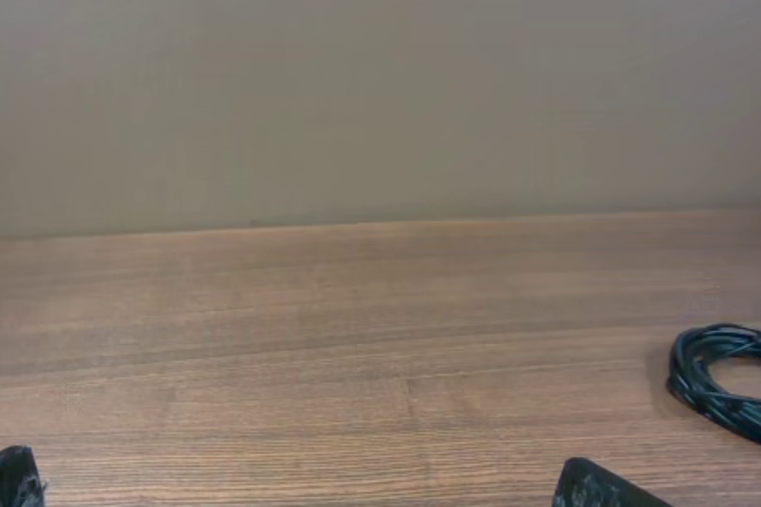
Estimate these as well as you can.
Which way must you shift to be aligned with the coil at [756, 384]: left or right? Right.
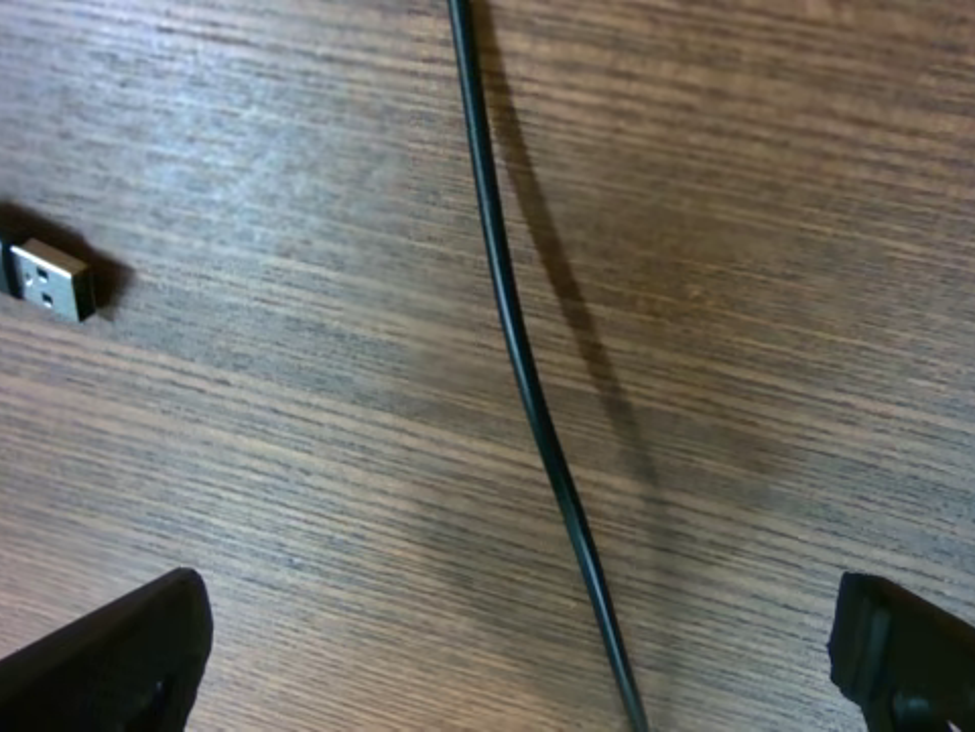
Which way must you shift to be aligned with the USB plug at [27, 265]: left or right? Left.
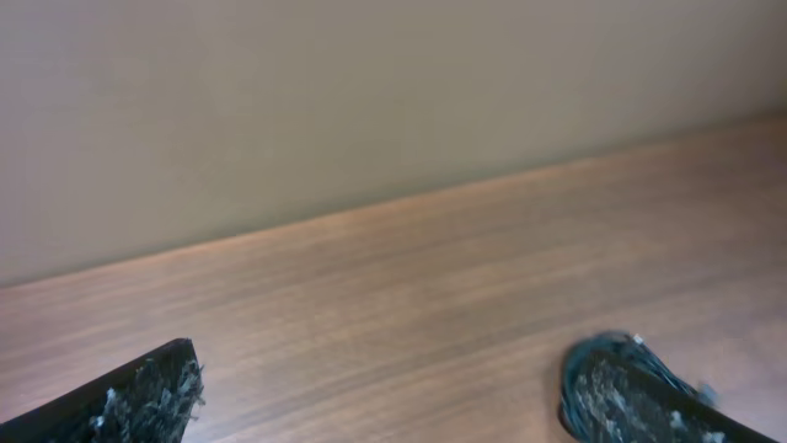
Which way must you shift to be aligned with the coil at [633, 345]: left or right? Right.
